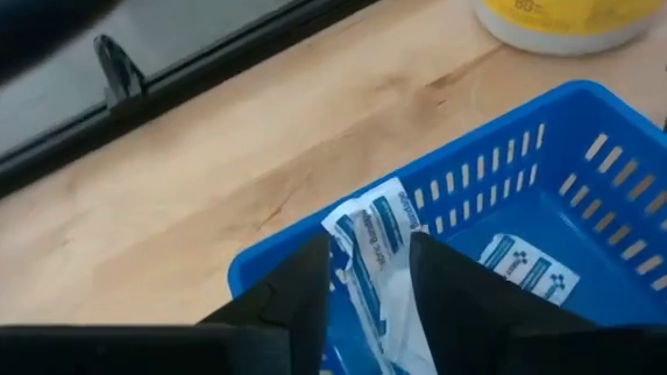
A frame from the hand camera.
(1) The blue tray at (568,183) and the white-and-blue strip packet at (373,235): distance?
Solution: 0.10m
(2) Order the white-and-blue strip packet at (373,235) and the blue tray at (568,183) by distance to the camera: which is closest?
Solution: the white-and-blue strip packet
(3) Between point (345,340) and point (45,349), what's the distance?
Solution: 0.15m
(4) For the log: distance between point (442,365) and point (207,295)?
Solution: 0.15m
(5) Depth check: which is nearer the camera, point (345,340) or point (590,132)?
Solution: point (590,132)
(6) distance from point (390,346) to point (220,153)?
Solution: 0.17m
(7) For this image, determine the depth of point (207,295).
Solution: 0.20m
(8) Tell me the distance from the viewpoint to point (442,365).
Solution: 0.08m
